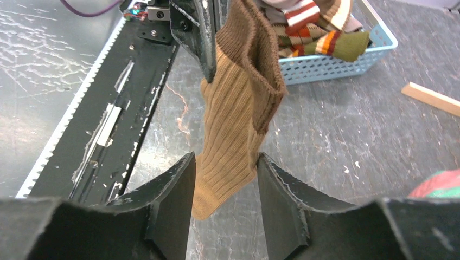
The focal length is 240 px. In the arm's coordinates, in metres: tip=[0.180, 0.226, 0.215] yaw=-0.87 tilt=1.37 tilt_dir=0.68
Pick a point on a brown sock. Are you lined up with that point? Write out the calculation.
Brown sock: at (243, 94)
Where the gripper would land, going straight down: (222, 168)
Gap right in the image ~ 0.005 m
Gap up in the image ~ 0.025 m
Image right, in the arm's axes = (cos(yaw), sin(yaw)) = (cos(-0.87), sin(-0.87)) = (0.645, -0.764)
Image up, in the arm's axes = (-sin(yaw), cos(yaw)) = (0.764, 0.645)
Move = gap right * image right + gap up * image up = 0.005 * (0.645, -0.764) + 0.025 * (0.764, 0.645) = (0.022, 0.012) m
Goal = tip + move = (0.180, 0.226) + (0.022, 0.012) = (0.202, 0.238) m
Length of the move = sqrt(0.022**2 + 0.012**2) = 0.025 m
Lined up (within 0.02 m)? 0.025 >= 0.02, so no
